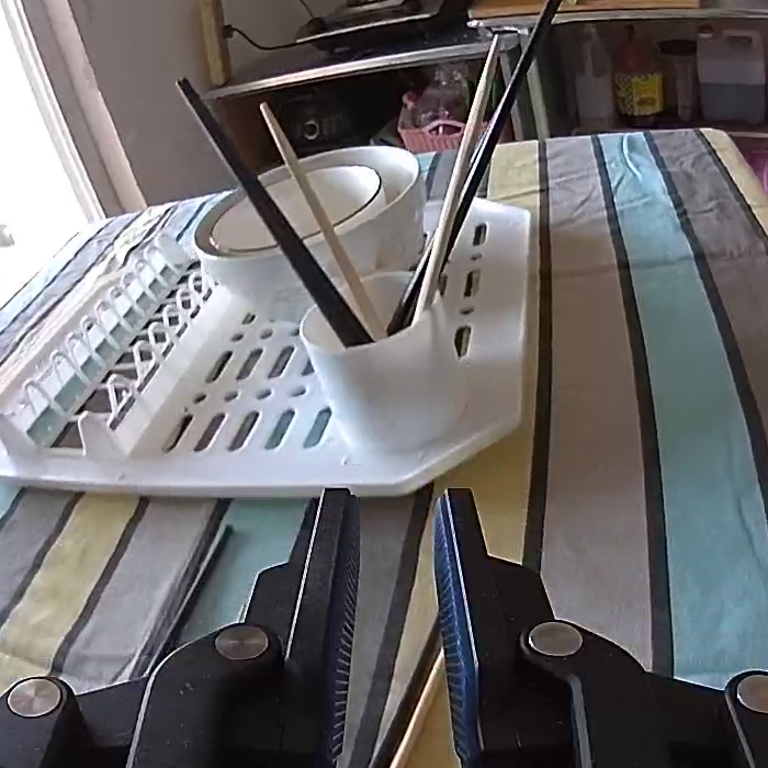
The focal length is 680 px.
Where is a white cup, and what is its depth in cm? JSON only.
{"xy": [397, 394], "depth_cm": 30.0}
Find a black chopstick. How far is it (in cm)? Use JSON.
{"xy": [325, 295], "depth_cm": 33.1}
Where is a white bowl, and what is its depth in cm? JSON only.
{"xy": [385, 236], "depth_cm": 38.8}
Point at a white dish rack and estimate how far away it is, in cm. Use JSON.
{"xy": [154, 384], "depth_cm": 40.5}
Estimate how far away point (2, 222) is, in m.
2.98
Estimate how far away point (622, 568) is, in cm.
24.7
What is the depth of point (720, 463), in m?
0.27
